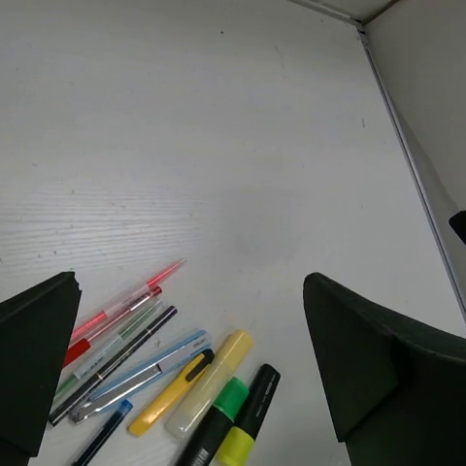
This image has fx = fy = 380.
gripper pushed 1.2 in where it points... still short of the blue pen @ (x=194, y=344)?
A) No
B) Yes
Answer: B
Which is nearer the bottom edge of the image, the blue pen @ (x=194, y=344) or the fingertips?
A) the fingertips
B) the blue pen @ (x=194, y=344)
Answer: B
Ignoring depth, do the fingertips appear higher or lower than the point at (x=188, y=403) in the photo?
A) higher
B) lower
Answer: A
